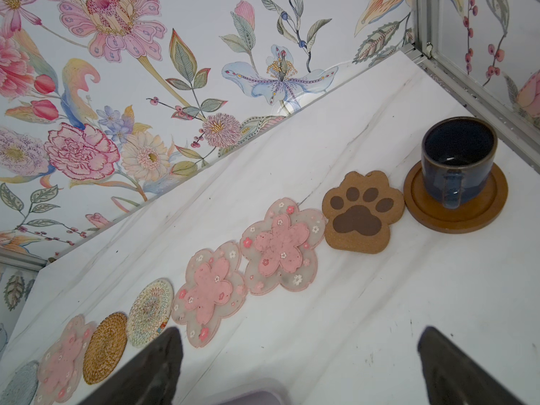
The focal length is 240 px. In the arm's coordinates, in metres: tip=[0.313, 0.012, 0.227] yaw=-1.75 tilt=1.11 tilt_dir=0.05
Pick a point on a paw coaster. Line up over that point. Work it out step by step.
Paw coaster: at (362, 206)
Spot straight below the gripper: (381, 362)
Error right in the image ≈ 0.011 m, ignoring height (the point only appears left of the landing spot because of the viewpoint)
Error up in the image ≈ 0.177 m
Image right, in the arm's axes = (cos(yaw), sin(yaw)) = (cos(-1.75), sin(-1.75)) = (-0.178, -0.984)
Image up, in the arm's axes = (-sin(yaw), cos(yaw)) = (0.984, -0.178)
Move = error right × image right + error up × image up = 0.011 × (-0.178, -0.984) + 0.177 × (0.984, -0.178) = (0.172, -0.042) m
Goal = tip + move = (0.313, 0.012) + (0.172, -0.042) = (0.485, -0.030) m
Length of the move = √(0.172² + (-0.042)²) = 0.177 m
Lined up to begin with (within 0.02 m)? 0.177 ≥ 0.02, so no
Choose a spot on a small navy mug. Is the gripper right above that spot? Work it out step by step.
Small navy mug: at (460, 142)
Spot straight below the gripper: (381, 362)
Error right in the image ≈ 0.133 m
Error up in the image ≈ 0.189 m
Image right, in the arm's axes = (cos(yaw), sin(yaw)) = (cos(-1.75), sin(-1.75)) = (-0.178, -0.984)
Image up, in the arm's axes = (-sin(yaw), cos(yaw)) = (0.984, -0.178)
Move = error right × image right + error up × image up = 0.133 × (-0.178, -0.984) + 0.189 × (0.984, -0.178) = (0.162, -0.165) m
Goal = tip + move = (0.313, 0.012) + (0.162, -0.165) = (0.475, -0.153) m
Length of the move = √(0.162² + (-0.165)²) = 0.231 m
Lined up (within 0.02 m)? 0.231 ≥ 0.02, so no
